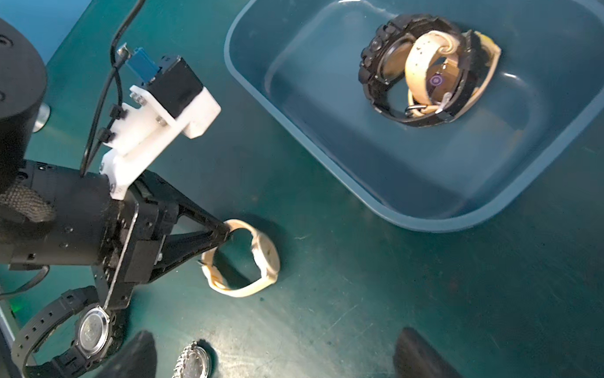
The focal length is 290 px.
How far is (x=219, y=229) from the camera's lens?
243 millimetres

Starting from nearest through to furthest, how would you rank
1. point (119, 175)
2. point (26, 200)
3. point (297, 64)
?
point (26, 200), point (119, 175), point (297, 64)

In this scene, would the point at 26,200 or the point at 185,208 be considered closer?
the point at 26,200

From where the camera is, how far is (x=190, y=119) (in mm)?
175

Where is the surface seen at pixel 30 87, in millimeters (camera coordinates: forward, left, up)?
(103, 107, 37)

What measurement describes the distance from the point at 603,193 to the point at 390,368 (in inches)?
6.75

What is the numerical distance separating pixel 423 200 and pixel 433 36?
10.7cm

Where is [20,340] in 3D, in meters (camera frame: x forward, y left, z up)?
(0.208, 0.223, -0.112)

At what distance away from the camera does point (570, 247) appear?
208 millimetres

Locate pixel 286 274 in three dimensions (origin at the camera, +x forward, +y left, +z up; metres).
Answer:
(0.246, 0.014, -0.066)

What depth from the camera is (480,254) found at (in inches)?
8.58

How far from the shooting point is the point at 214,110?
0.19 m

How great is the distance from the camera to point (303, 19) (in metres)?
0.30

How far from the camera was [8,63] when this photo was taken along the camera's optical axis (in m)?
0.10

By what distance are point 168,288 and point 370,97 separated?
0.802 feet

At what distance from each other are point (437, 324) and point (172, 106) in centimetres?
21.6

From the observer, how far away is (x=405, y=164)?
248 millimetres

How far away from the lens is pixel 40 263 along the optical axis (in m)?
0.15

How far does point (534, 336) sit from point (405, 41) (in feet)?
0.66

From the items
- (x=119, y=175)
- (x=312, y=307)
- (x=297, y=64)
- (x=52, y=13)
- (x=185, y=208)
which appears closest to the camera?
(x=119, y=175)

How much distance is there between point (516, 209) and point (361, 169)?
0.11m

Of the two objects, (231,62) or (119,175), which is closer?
(119,175)

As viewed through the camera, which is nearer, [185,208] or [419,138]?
[185,208]
